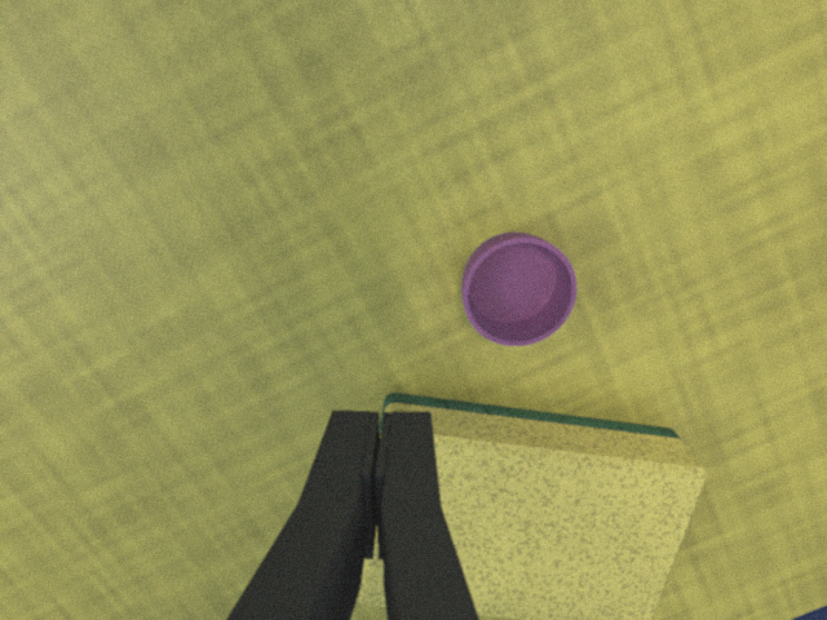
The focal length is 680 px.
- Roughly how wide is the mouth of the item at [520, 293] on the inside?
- 0.030 meters
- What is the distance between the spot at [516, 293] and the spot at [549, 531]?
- 0.075 meters
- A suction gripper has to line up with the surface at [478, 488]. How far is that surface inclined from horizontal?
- 0°
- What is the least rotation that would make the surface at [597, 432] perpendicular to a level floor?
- 3°
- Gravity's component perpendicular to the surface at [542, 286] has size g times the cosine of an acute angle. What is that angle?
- 0°
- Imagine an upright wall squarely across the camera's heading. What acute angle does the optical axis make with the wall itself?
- 21°
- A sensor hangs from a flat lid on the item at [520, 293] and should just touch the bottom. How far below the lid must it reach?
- 0.012 meters
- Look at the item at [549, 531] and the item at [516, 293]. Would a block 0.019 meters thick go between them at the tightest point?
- yes
